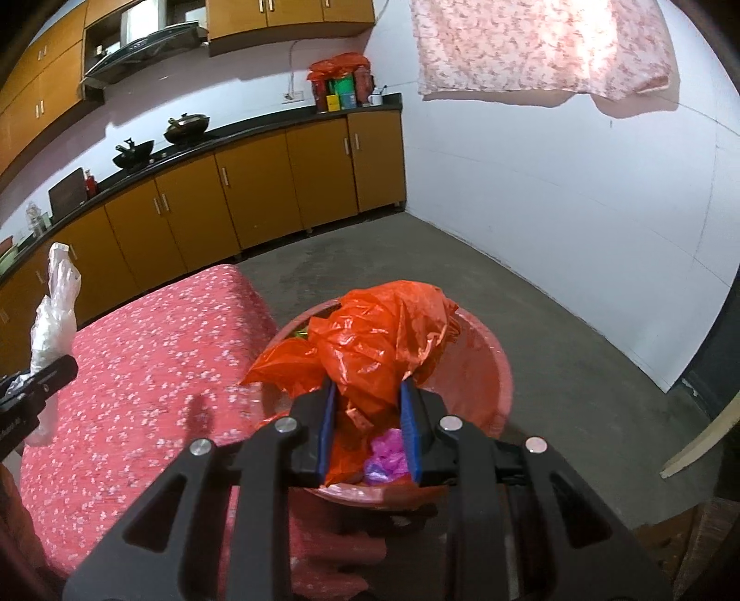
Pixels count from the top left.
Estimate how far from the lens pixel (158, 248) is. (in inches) 52.7
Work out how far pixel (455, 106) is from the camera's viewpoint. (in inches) 44.4
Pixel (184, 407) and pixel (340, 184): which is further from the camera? pixel (340, 184)
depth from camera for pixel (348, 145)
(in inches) 61.2
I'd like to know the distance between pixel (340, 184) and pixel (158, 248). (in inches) 47.7
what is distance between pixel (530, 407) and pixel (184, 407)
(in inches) 33.8
